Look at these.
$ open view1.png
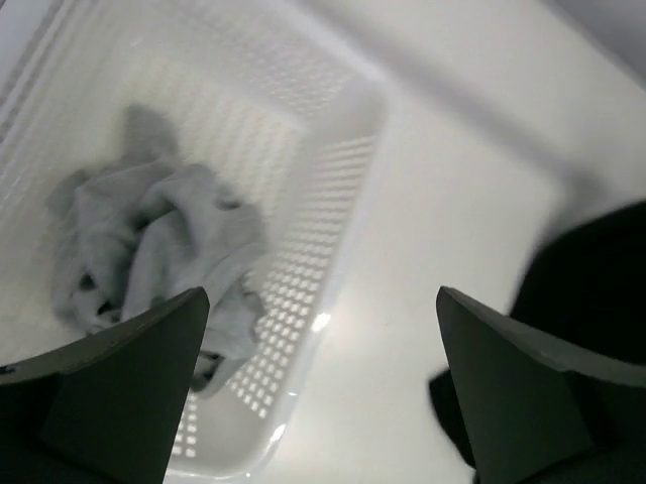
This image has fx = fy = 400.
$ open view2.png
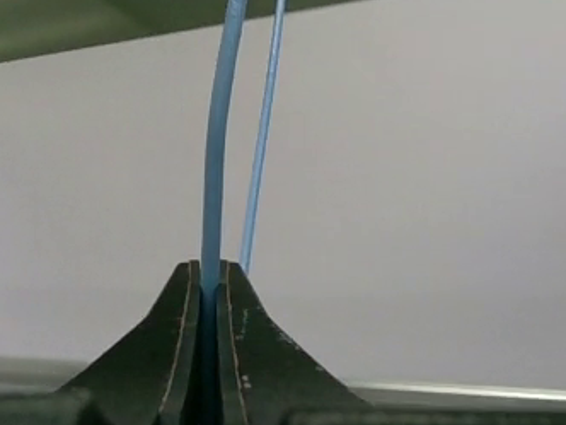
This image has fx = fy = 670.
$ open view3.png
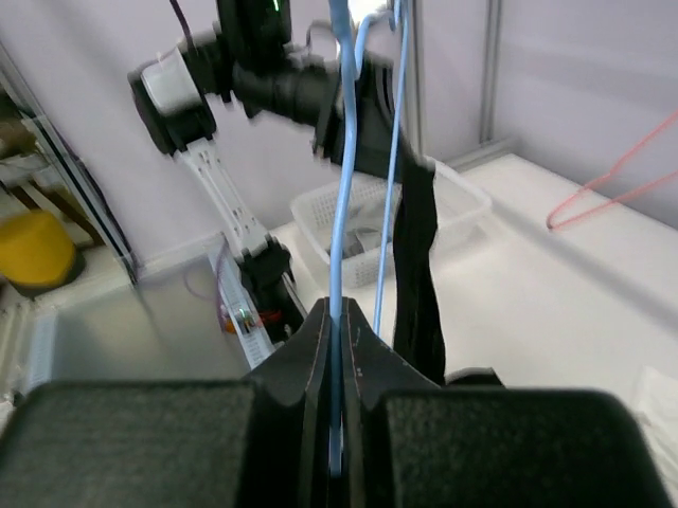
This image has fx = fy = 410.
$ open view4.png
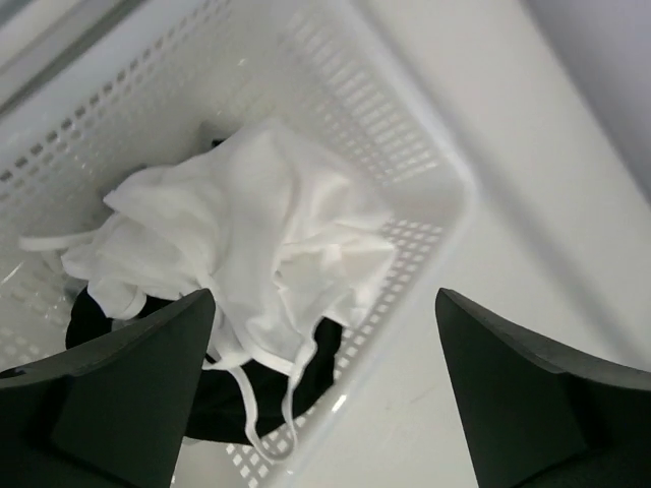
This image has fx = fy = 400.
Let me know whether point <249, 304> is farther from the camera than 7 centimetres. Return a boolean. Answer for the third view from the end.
True
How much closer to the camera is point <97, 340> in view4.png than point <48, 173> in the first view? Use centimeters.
23.2 centimetres.
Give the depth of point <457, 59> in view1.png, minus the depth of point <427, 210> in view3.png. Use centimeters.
16.4 centimetres.
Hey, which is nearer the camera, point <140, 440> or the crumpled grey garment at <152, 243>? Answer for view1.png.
Point <140, 440>.
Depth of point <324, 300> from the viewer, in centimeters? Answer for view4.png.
24.0 centimetres.
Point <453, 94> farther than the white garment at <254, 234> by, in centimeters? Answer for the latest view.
23.5 centimetres.
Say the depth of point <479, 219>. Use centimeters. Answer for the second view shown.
65.3 centimetres.
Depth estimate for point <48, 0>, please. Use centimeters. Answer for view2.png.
117.5 centimetres.
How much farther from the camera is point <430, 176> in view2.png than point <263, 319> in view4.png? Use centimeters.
44.1 centimetres.
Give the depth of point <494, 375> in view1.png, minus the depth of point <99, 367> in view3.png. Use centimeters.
-65.2 centimetres.
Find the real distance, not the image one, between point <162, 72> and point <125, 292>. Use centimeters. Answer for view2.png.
28.0 centimetres.
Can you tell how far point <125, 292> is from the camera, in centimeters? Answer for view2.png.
82.3 centimetres.
